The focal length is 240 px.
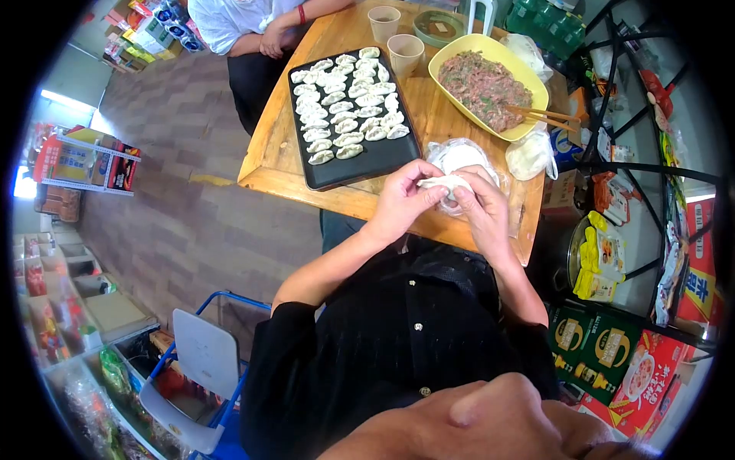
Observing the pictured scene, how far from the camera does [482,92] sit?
357 millimetres

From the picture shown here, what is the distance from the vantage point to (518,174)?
1.332 ft

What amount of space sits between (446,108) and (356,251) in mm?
361

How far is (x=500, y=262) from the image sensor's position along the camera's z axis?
0.28 meters

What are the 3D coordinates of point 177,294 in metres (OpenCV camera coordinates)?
(-1.326, 0.405, 1.150)

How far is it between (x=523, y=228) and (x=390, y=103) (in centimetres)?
38.2

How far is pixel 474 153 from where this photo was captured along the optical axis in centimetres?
40.9

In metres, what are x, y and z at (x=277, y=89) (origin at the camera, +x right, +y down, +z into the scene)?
(-0.228, -0.347, 0.450)

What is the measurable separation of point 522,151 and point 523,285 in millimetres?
266

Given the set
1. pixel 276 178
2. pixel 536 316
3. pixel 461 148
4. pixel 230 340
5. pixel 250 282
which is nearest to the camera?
pixel 536 316

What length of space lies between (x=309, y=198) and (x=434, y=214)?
0.25 meters

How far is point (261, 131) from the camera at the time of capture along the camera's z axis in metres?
0.45

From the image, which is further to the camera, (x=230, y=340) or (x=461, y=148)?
(x=230, y=340)

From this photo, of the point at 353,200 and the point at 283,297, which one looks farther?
the point at 353,200

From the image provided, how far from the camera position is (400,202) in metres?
0.29

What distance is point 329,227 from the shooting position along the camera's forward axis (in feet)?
1.77

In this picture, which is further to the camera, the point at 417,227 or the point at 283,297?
the point at 417,227

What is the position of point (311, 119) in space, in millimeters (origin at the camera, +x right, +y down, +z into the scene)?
(-126, -235, 429)

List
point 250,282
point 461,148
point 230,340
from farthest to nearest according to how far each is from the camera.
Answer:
point 250,282 → point 230,340 → point 461,148

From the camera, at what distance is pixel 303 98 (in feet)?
1.41

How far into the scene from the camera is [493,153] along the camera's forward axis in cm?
43.4

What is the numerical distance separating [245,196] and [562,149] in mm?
1772

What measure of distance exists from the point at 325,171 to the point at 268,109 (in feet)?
0.74
